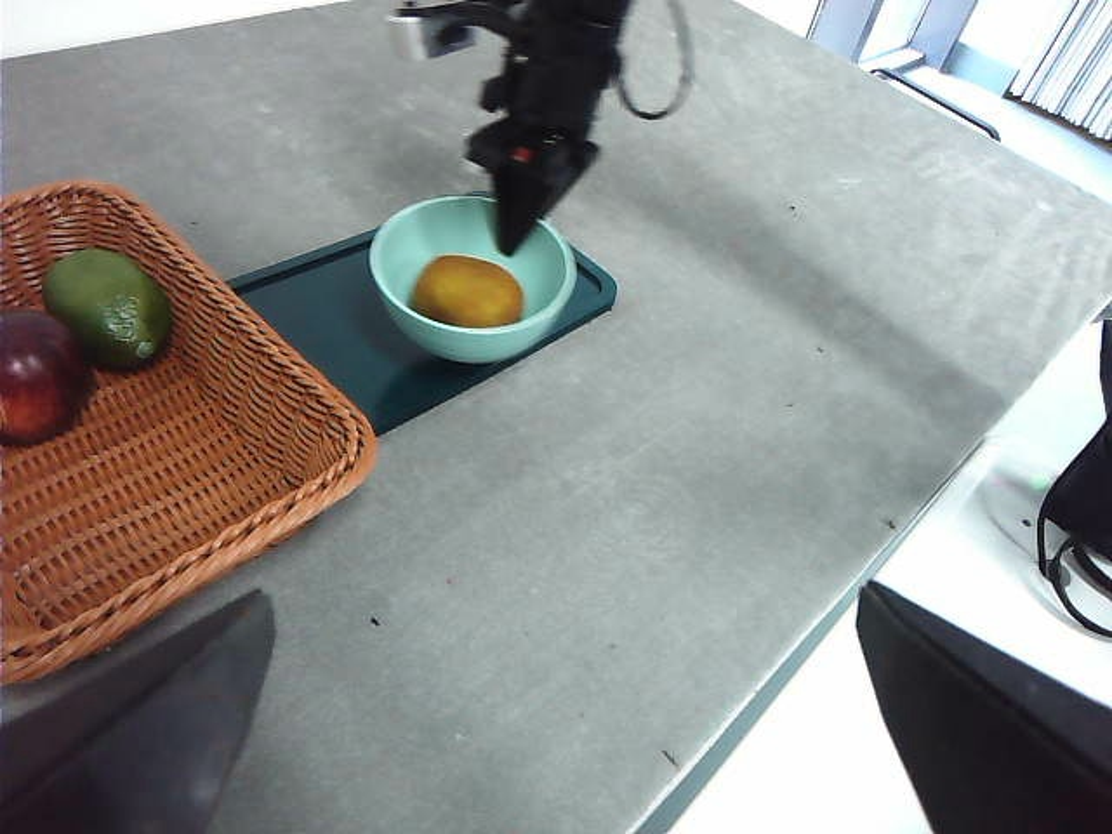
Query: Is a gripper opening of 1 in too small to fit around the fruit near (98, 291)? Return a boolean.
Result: True
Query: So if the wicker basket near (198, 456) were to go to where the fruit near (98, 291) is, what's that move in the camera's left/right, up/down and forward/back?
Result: 2.0 in left / 3.5 in up / 0.2 in back
